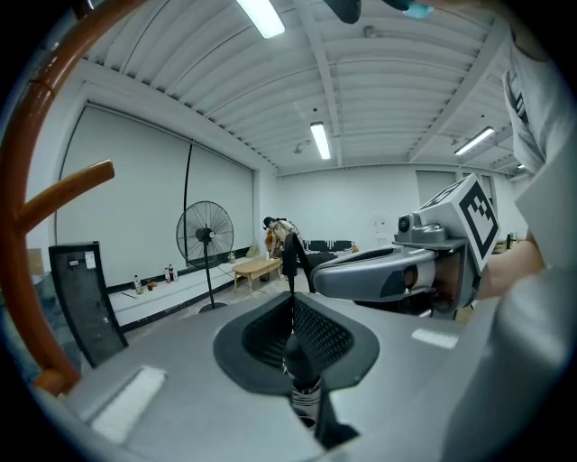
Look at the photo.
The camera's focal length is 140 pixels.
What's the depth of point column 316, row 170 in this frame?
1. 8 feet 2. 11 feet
2
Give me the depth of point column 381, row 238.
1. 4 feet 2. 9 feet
2
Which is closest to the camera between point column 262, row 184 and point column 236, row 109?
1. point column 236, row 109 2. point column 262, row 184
1
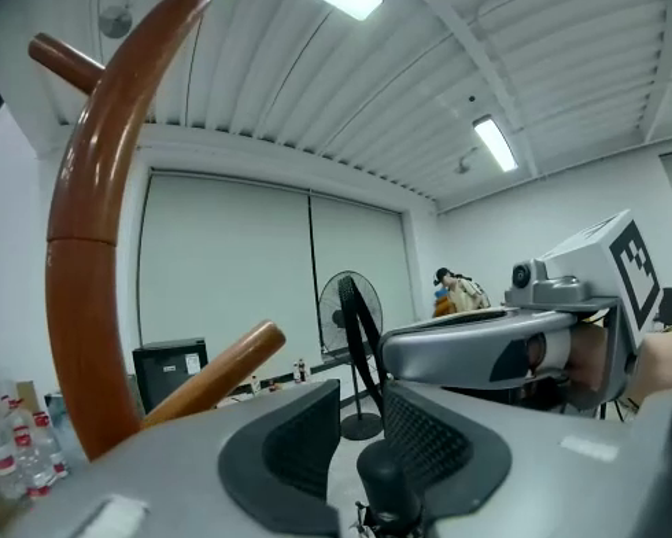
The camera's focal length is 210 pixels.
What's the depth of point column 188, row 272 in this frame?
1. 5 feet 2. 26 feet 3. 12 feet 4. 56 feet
1
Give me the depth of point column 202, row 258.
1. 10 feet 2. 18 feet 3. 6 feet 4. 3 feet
3
